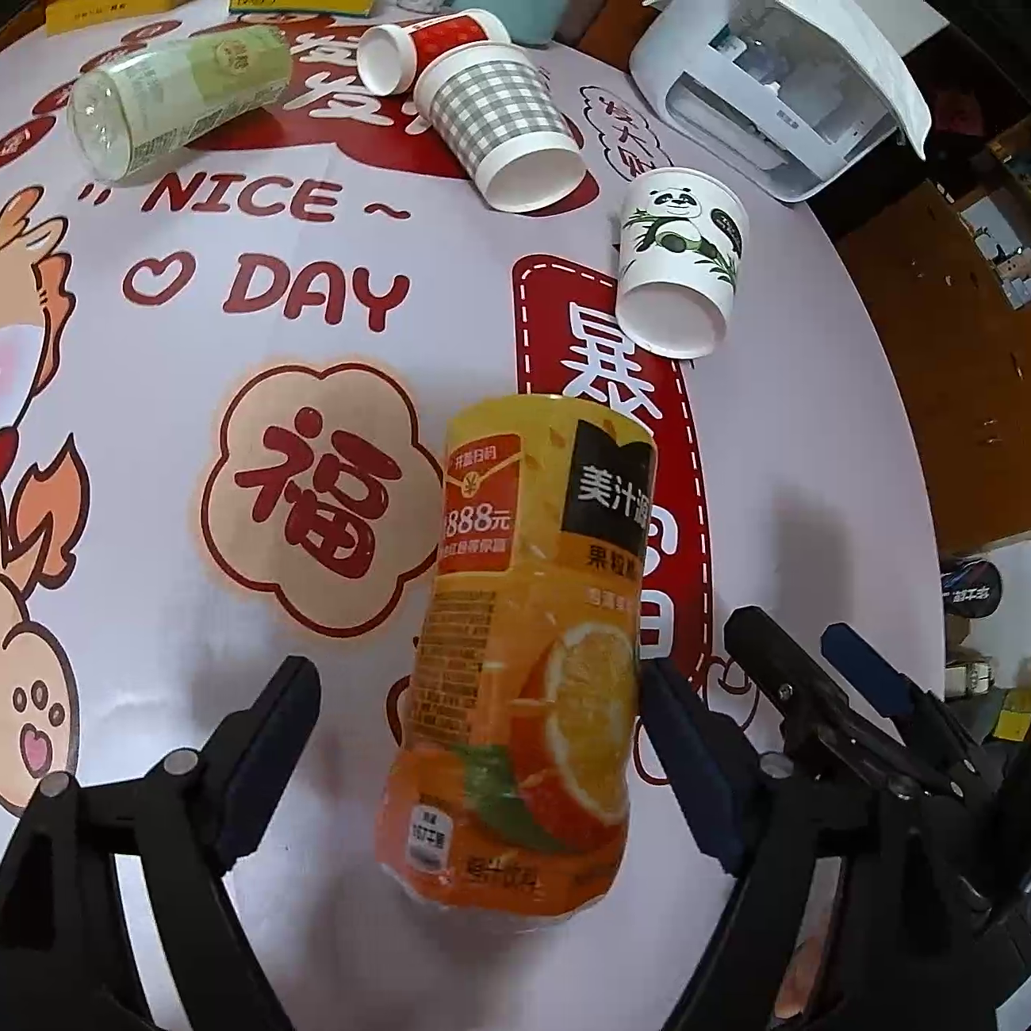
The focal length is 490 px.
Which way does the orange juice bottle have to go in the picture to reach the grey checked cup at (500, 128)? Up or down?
up
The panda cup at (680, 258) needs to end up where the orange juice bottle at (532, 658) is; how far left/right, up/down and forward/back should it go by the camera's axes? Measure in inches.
left 3.0, down 5.7, back 2.9
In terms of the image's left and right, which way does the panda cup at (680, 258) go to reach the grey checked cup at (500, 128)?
left
